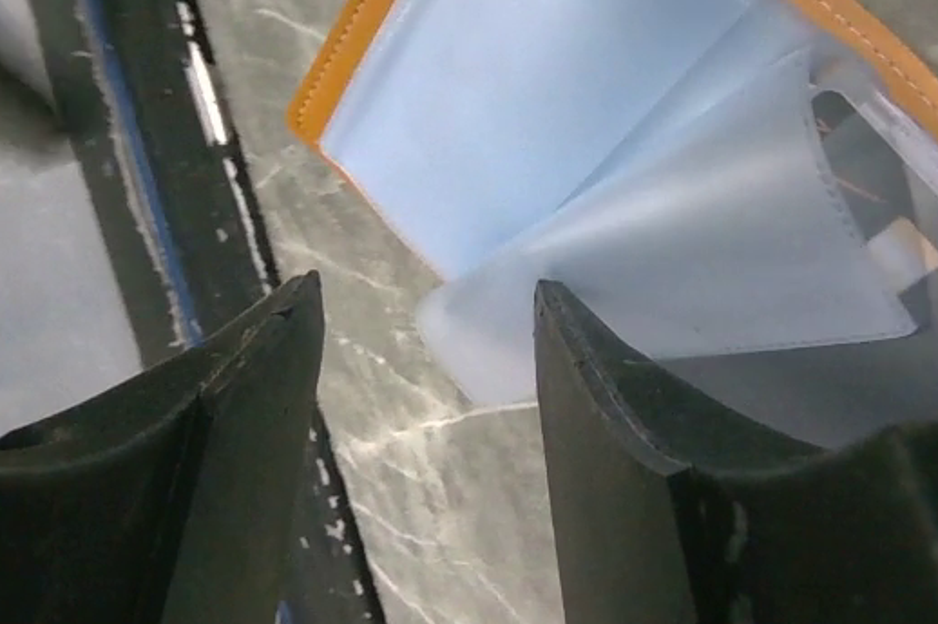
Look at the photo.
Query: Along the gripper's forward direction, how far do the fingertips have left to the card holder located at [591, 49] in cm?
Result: 2.9 cm.
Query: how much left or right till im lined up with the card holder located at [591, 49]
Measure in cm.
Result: Right 3.0 cm.
